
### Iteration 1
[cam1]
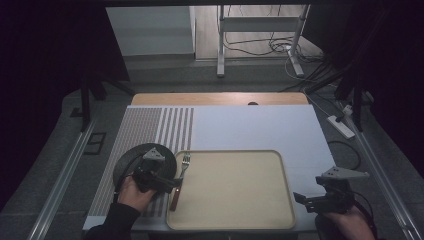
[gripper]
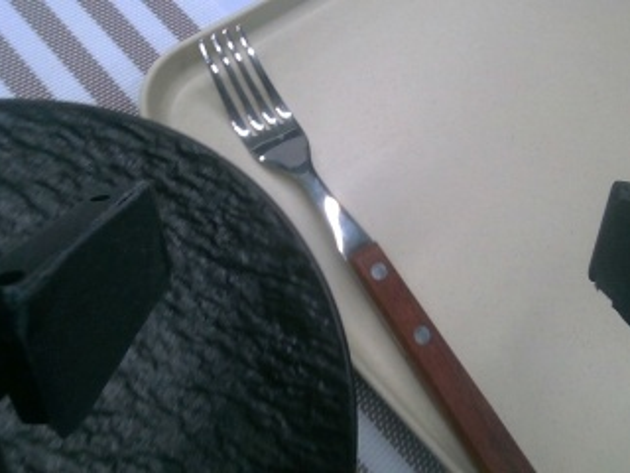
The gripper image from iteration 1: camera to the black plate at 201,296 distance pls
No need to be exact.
15 centimeters
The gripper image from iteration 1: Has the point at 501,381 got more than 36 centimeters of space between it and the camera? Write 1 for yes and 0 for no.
0

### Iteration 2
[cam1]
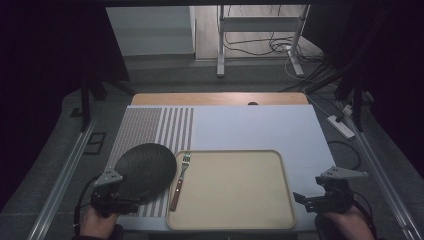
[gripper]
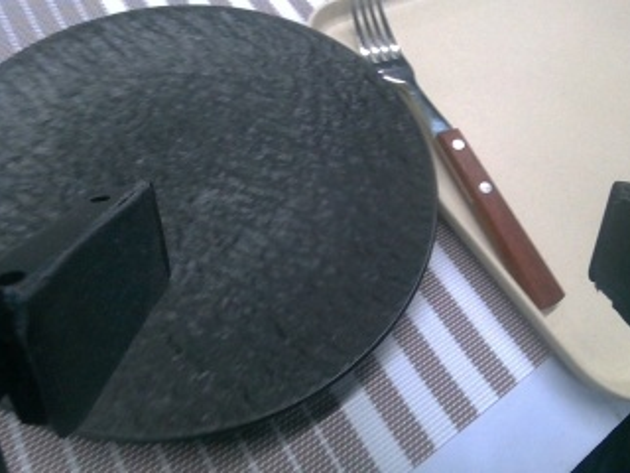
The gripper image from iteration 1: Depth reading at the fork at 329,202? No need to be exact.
17 centimeters
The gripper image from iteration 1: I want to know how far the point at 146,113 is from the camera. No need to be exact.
17 centimeters
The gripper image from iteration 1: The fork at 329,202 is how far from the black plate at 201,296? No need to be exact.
6 centimeters
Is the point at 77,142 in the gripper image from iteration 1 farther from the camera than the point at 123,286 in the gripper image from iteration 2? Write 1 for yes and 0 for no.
1
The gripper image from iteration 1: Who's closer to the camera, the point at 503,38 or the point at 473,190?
The point at 473,190
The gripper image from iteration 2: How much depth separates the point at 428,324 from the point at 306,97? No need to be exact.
4 centimeters
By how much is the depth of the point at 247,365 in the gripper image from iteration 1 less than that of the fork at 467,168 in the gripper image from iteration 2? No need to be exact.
7 centimeters
